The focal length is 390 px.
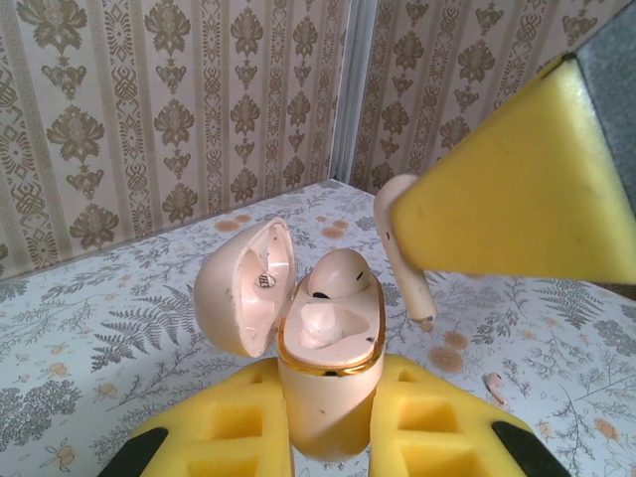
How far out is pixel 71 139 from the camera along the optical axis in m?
0.50

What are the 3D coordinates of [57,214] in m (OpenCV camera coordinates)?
(-0.360, -0.034, 0.522)

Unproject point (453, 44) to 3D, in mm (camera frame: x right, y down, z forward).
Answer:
(245, -362, 713)

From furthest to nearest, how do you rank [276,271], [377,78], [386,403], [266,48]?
1. [377,78]
2. [266,48]
3. [276,271]
4. [386,403]

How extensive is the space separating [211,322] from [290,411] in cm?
2.3

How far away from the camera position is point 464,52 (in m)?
0.71

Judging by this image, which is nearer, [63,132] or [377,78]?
[63,132]

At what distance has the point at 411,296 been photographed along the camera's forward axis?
8.1 centimetres

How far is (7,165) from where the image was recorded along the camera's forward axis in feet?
1.51

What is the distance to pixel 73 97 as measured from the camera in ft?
1.58

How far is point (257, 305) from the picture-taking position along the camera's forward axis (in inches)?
3.58

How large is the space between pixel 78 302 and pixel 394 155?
26.20 inches

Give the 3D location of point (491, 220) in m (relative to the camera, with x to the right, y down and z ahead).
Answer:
(0.029, -0.003, 0.065)

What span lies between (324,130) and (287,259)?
2.671ft

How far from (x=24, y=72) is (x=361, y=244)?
1.652ft

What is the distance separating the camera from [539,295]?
580mm

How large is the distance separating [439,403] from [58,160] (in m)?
0.58

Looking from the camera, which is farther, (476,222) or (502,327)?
(502,327)

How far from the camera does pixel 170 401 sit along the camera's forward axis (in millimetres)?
356

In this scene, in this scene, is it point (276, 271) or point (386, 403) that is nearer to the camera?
point (386, 403)

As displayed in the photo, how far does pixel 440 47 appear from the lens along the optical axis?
73.1 cm

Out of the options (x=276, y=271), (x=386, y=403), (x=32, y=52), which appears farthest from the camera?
(x=32, y=52)

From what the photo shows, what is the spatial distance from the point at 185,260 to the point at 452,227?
1.755ft
